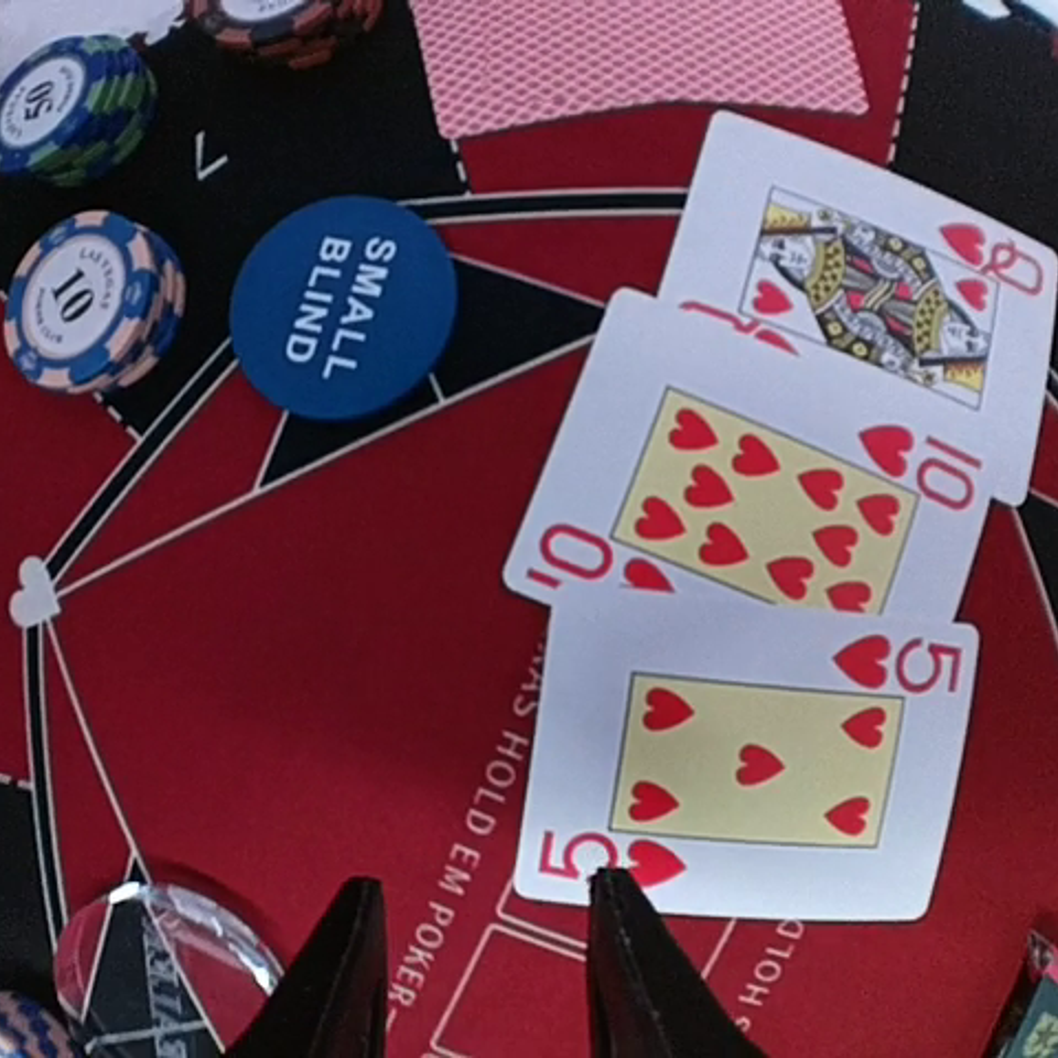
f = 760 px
[INFO] width (the blue button at 344,303) (m): 0.047
[INFO] camera range to the card at 818,252 (m): 0.141
